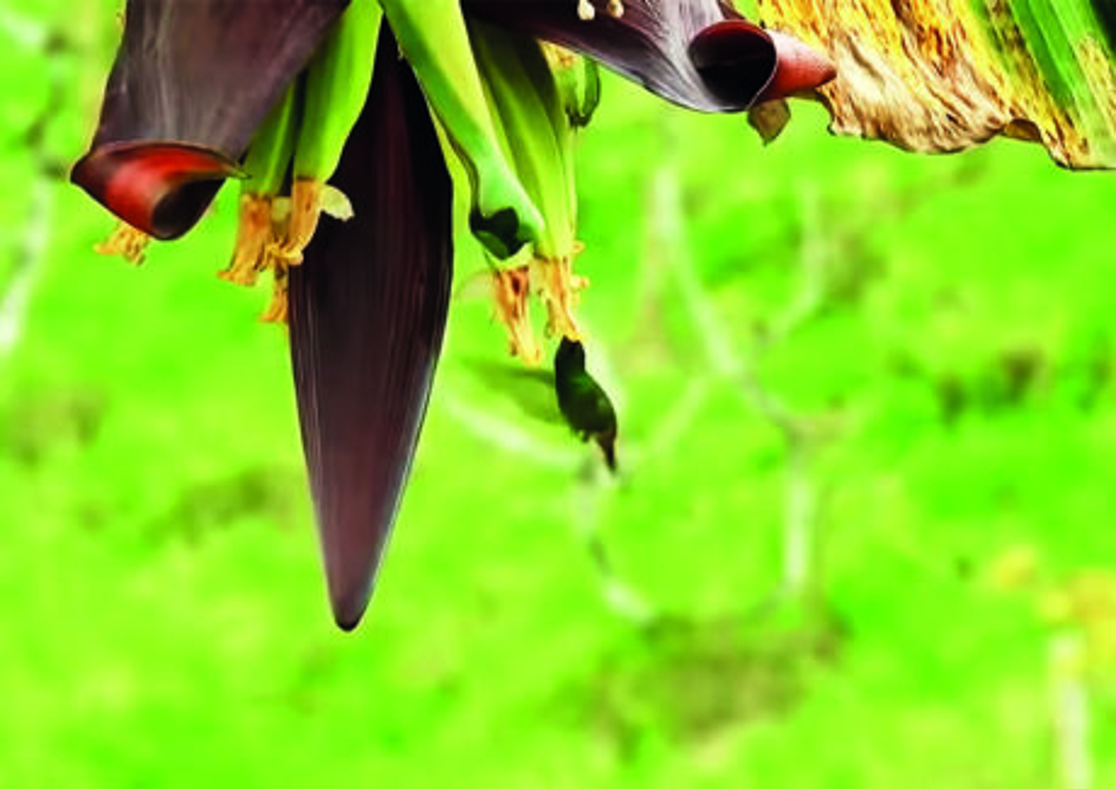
**Determine whether the yellow stamen at pixel (515, 311) is narrower than 0.03 meters.**
Yes.

**What is the real-world size of the flower petal at pixel (372, 328) at its longest?**
0.26 meters.

**In the real world, how long is the yellow stamen at pixel (515, 311)?**
0.04 meters.

**Not the length, the width: how wide is the flower petal at pixel (372, 328)?**
0.07 meters.

**how far between the hummingbird at pixel (583, 401) and the flower petal at pixel (372, 328)**
0.15 meters.

